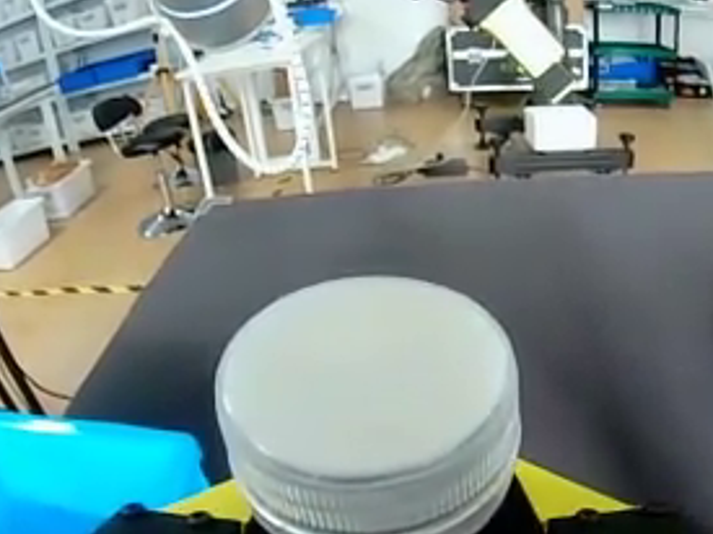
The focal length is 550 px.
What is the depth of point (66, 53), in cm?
354.8
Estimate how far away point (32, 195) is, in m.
2.402
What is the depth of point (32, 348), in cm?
159.8
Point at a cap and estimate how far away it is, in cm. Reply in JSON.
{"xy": [372, 431], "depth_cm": 7.0}
